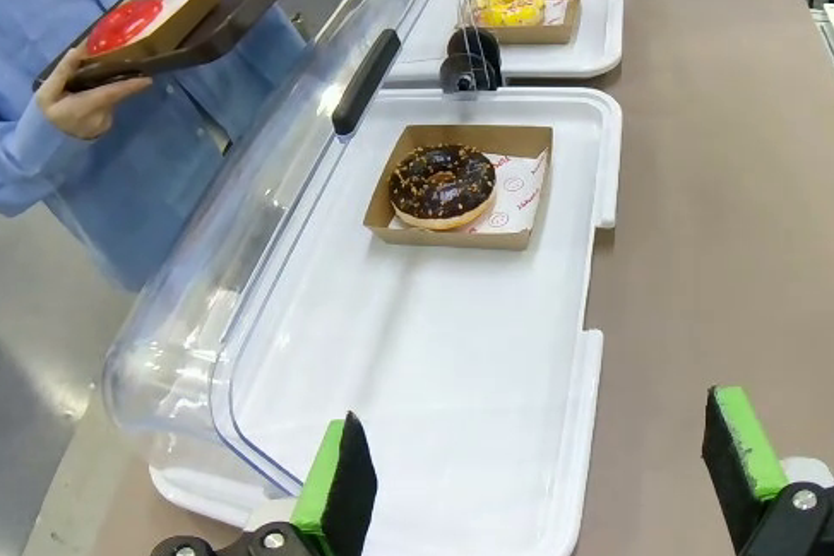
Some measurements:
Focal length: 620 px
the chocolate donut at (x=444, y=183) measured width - 9.0 cm.
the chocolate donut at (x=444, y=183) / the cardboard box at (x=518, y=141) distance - 8.6 cm.
